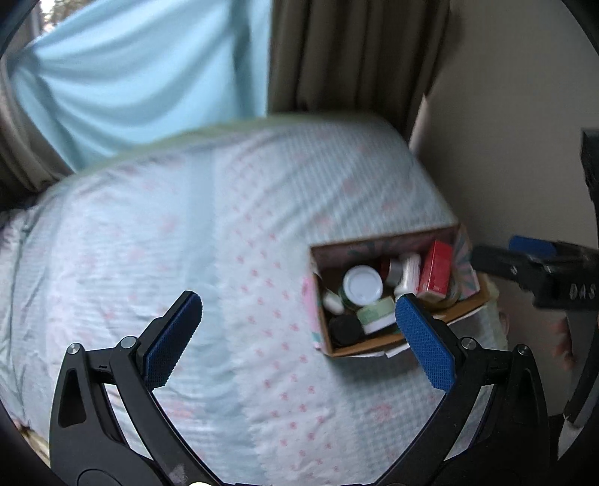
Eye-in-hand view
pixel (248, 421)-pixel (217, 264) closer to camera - Pixel (248, 421)
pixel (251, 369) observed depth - 34 centimeters
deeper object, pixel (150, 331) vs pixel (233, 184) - Pixel (233, 184)
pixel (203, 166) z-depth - 57 centimeters
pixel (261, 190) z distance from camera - 53 centimeters
